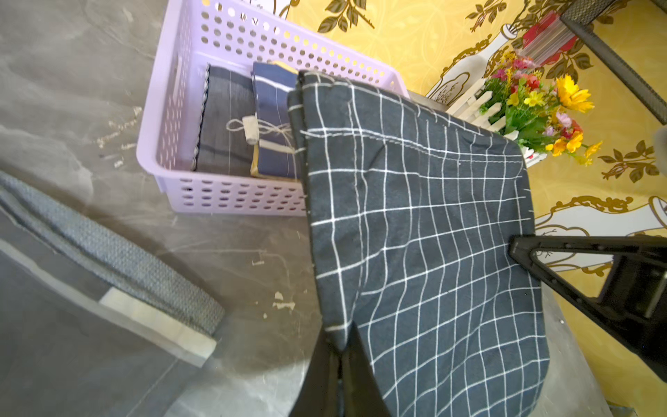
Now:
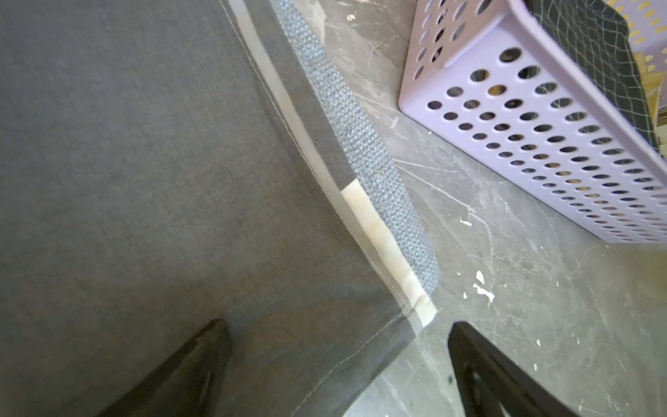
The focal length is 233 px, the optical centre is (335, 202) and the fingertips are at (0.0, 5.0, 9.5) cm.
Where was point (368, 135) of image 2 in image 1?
[125, 251]
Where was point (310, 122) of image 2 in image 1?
[55, 270]
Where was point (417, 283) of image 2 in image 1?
[192, 331]
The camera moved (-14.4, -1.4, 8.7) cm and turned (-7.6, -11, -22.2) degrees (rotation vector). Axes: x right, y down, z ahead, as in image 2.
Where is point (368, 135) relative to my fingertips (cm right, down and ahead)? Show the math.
Same point in image 1: (125, 251)
Lens distortion: small
With the camera's turn undone = (125, 251) rotated by (7.6, 11, 22.2) degrees = (197, 152)
Shift in x = 197 - 368 = -171 px
Pixels from centre = 197 - 335 = -138 px
Depth = (focal length × move right - pixels from centre × move ahead) / shift = (233 × (-14.4) - (-138) × 8.7) / (-171) = (-3355.2 - (-1200.6)) / (-171) = -2154.6 / (-171) = 12.6 cm
Right of the camera ≈ 1.8 cm
Down from the camera ≈ -3.4 cm
Offset = (right, down, depth) - fingertips = (1.8, -3.4, 12.6) - (0.0, 5.0, 9.5) = (1.8, -8.4, 3.1) cm
Would the fingertips close on that exact spot? no
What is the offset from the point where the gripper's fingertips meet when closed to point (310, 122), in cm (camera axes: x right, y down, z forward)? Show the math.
Same point in image 1: (55, 270)
Lens distortion: small
With the camera's turn undone = (55, 270) rotated by (7.6, 11, 22.2) degrees = (146, 147)
Shift in x = 146 - 310 = -164 px
Pixels from centre = 146 - 335 = -189 px
Depth = (focal length × move right - pixels from centre × move ahead) / shift = (233 × (-14.4) - (-189) × 8.7) / (-164) = (-3355.2 - (-1644.3)) / (-164) = -1710.9 / (-164) = 10.4 cm
Right of the camera ≈ -1.1 cm
Down from the camera ≈ -3.4 cm
Offset = (right, down, depth) - fingertips = (-1.1, -3.4, 10.4) - (0.0, 5.0, 9.5) = (-1.1, -8.4, 0.9) cm
Would the fingertips close on that exact spot? no
